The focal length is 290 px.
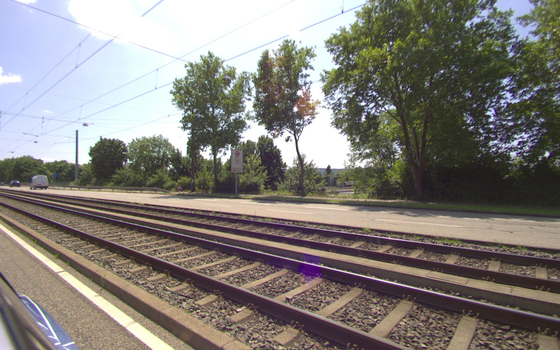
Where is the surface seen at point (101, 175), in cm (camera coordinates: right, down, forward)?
(-3566, 32, 5966)

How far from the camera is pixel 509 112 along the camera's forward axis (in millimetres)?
22650

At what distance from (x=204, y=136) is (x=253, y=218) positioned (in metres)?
26.5

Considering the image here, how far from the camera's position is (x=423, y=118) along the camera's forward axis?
82.4 feet

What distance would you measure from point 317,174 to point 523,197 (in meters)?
19.1

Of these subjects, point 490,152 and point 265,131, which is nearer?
point 490,152

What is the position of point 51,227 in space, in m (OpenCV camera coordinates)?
(-7.33, 1.70, 9.51)

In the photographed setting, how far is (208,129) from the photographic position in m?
40.4

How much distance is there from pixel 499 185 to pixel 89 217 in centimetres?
2679

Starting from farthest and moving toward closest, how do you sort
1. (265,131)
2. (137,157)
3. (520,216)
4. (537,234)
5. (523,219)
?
(137,157), (265,131), (520,216), (523,219), (537,234)

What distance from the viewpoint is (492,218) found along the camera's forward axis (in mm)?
12665

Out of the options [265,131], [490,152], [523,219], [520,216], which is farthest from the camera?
[265,131]

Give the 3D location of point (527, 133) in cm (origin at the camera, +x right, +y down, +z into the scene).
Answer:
(1720, -270, 1988)

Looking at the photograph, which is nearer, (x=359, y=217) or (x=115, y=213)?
(x=359, y=217)

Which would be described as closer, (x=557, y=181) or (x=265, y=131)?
(x=557, y=181)

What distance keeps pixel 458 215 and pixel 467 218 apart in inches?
41.5

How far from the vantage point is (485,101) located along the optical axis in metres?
19.7

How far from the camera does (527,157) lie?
70.9ft

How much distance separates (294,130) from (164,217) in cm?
1874

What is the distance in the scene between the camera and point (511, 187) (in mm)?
21592

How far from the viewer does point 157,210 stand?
14.4 meters

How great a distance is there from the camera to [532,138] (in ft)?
74.7

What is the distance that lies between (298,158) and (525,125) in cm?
1944
